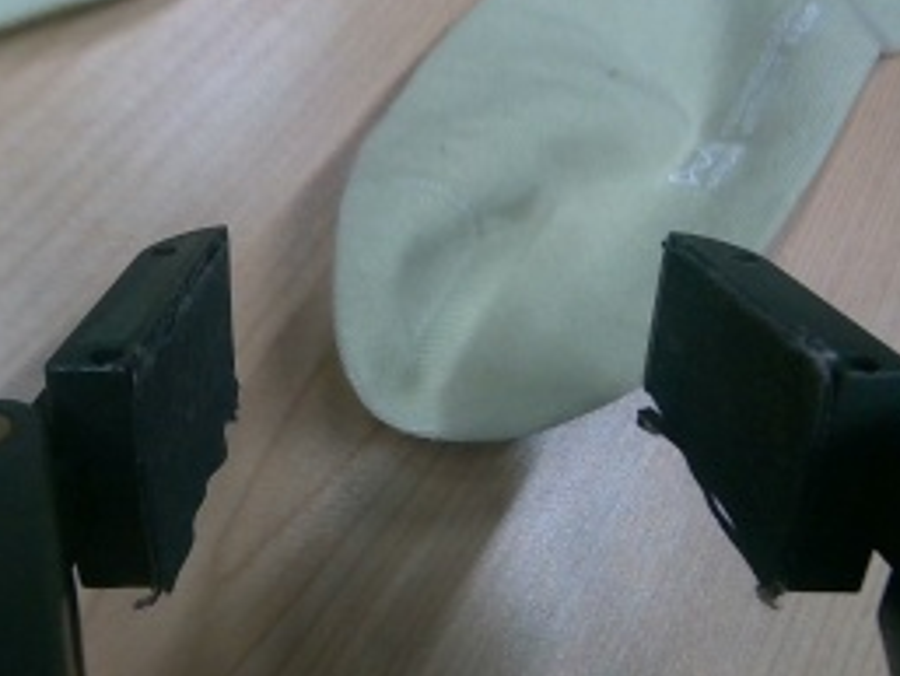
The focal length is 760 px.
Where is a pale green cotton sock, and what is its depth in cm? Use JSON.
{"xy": [618, 113], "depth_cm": 14.3}
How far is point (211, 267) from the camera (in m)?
0.091
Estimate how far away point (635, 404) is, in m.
0.129
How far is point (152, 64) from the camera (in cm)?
13.6
